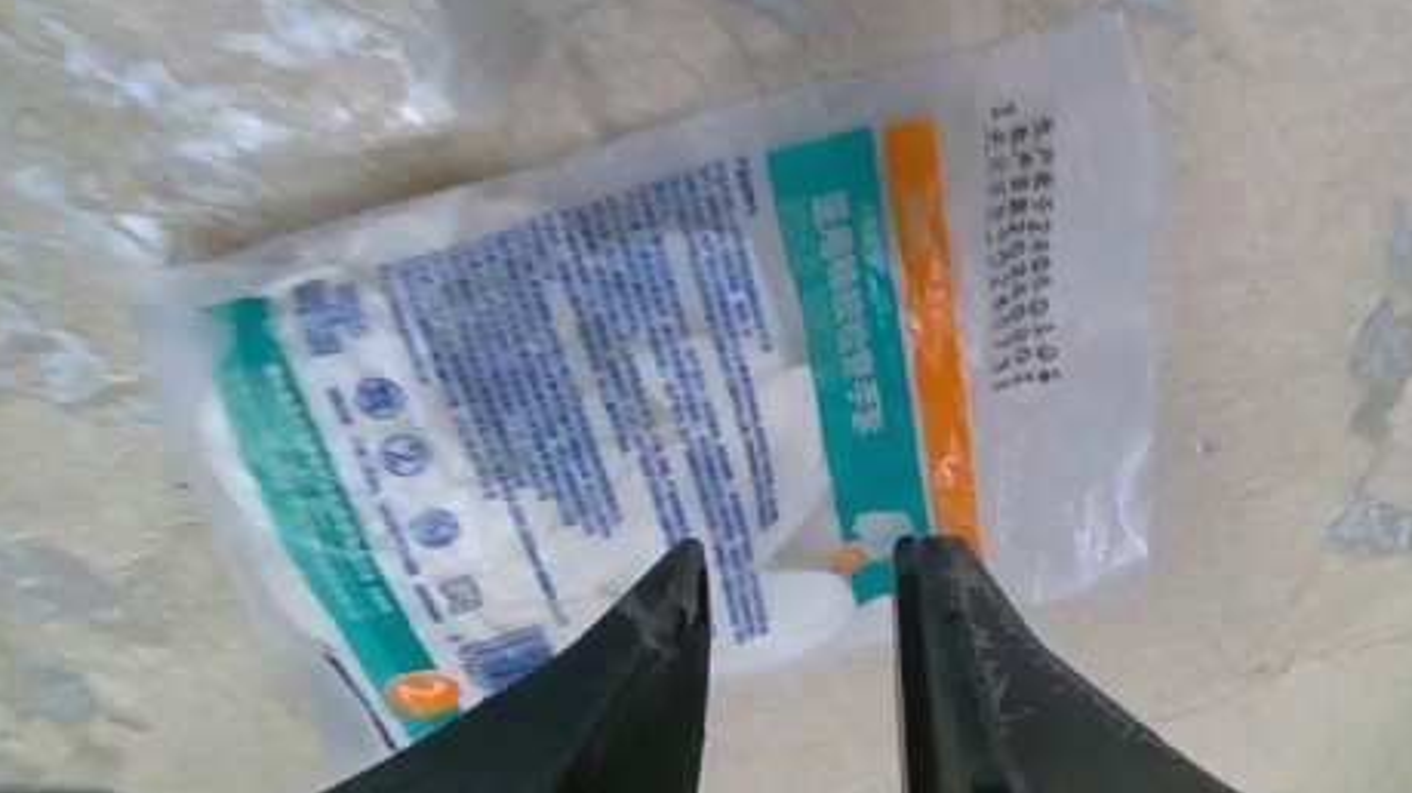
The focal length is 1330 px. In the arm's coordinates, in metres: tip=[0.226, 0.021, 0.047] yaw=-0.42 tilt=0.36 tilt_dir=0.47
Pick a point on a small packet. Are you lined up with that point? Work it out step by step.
Small packet: pixel (764, 336)
Going straight down, the gripper lands at: (771, 377)
Offset right in the image ≈ -0.001 m
Offset up in the image ≈ 0.006 m
Image right, in the arm's axes = (cos(yaw), sin(yaw)) = (cos(-0.42), sin(-0.42)) = (0.913, -0.408)
Image up, in the arm's axes = (-sin(yaw), cos(yaw)) = (0.408, 0.913)
Move = offset right × image right + offset up × image up = -0.001 × (0.913, -0.408) + 0.006 × (0.408, 0.913) = (0.002, 0.006) m
Goal = tip + move = (0.226, 0.021) + (0.002, 0.006) = (0.228, 0.027) m
Length of the move = √(0.002² + 0.006²) = 0.006 m
Lined up (within 0.02 m)? 0.006 < 0.02, so yes
